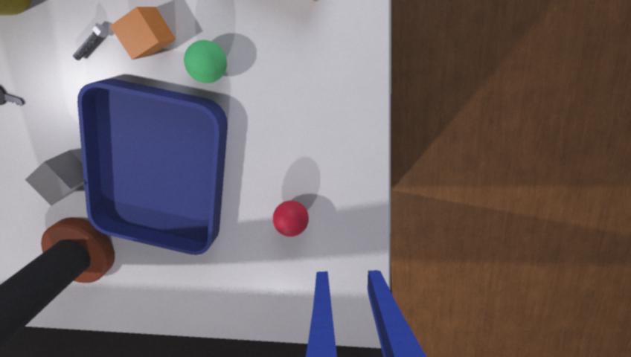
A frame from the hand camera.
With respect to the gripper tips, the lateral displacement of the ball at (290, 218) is 3 centimeters left.
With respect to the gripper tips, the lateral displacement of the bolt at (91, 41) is 23 centimeters left.
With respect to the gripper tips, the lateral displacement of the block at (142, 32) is 16 centimeters left.
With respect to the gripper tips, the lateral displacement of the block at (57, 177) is 28 centimeters left.
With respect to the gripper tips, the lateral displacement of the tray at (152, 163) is 19 centimeters left.
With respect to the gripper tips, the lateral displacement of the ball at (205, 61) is 10 centimeters left.
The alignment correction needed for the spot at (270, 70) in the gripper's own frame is 5 centimeters left and 4 centimeters up.
